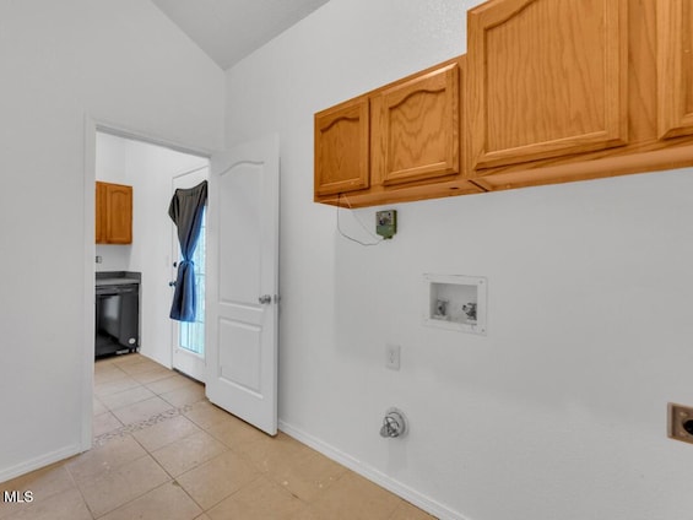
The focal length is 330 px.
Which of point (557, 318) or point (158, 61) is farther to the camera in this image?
point (158, 61)

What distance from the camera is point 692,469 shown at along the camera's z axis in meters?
1.09

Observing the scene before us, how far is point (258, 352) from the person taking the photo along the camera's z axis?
7.59 ft

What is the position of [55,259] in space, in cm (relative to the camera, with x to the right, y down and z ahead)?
(-181, 0, 199)

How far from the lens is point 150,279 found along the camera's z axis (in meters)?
3.87

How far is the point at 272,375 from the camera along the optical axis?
221 cm

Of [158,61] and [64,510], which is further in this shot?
[158,61]

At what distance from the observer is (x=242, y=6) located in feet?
7.26

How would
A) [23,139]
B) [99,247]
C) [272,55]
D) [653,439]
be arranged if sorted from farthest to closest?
[99,247] → [272,55] → [23,139] → [653,439]

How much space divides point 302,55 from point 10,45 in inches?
65.9

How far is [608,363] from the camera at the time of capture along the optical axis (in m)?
1.21

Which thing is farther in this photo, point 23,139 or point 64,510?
point 23,139

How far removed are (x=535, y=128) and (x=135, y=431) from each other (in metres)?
2.92

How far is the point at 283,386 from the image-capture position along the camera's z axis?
233 centimetres

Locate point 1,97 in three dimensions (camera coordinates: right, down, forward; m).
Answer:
(-1.95, -0.92, 1.81)

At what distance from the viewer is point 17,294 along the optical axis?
186 centimetres

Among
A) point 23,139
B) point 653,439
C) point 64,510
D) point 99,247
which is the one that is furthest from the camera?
point 99,247

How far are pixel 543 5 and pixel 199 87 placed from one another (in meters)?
2.50

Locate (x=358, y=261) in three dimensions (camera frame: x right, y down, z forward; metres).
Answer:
(0.07, 0.01, 1.91)

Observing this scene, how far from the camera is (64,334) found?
79.8 inches

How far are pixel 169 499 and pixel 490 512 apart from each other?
155cm

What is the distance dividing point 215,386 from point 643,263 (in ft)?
9.09

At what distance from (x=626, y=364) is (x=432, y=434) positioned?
0.87m
